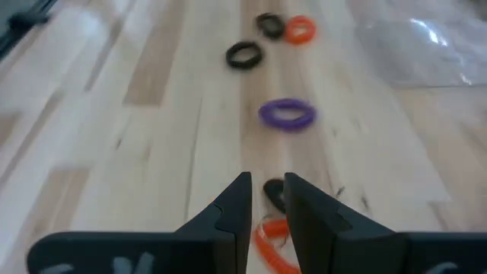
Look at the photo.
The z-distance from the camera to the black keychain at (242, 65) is 30 cm.
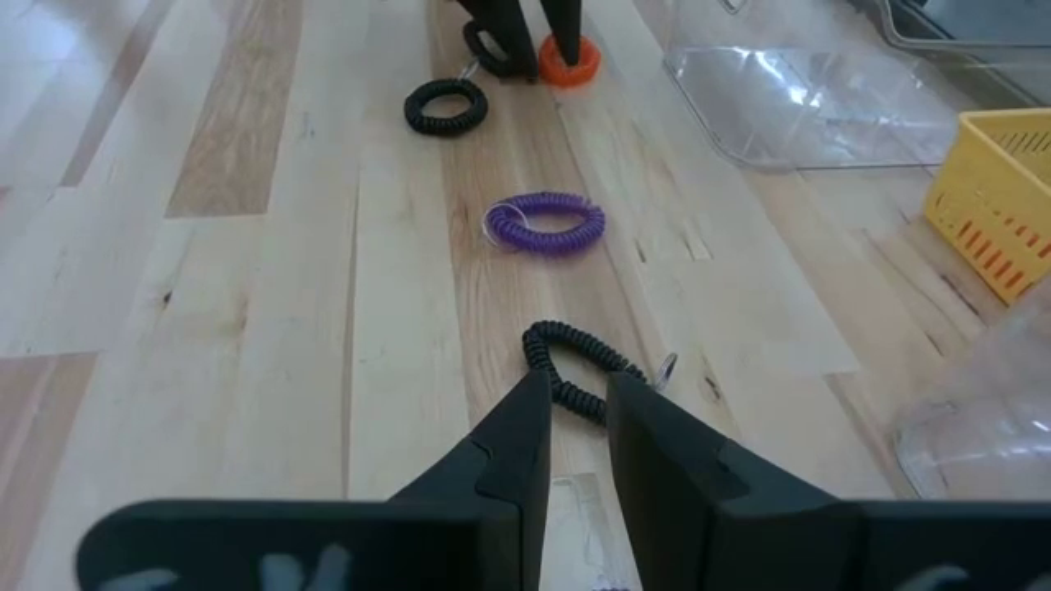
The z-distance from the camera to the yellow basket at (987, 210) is 26 cm.
